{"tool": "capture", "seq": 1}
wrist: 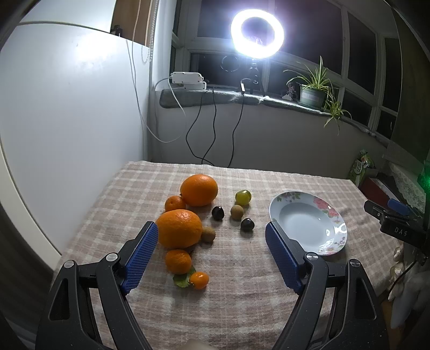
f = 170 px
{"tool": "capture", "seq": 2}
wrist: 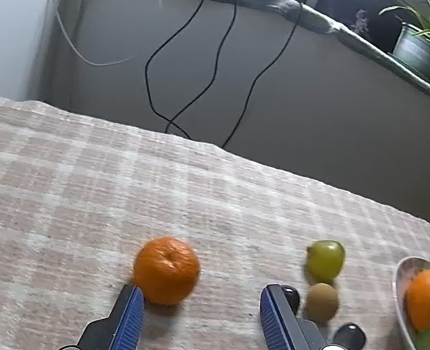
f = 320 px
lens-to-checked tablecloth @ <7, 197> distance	0.191 m
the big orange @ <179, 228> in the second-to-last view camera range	0.214 m
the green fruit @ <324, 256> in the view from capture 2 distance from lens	0.241 m
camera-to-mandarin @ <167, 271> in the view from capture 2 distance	0.166 m
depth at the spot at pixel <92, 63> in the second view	0.536 m
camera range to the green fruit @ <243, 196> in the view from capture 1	0.338 m
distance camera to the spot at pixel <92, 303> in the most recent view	0.159 m
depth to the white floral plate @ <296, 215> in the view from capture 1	0.321 m
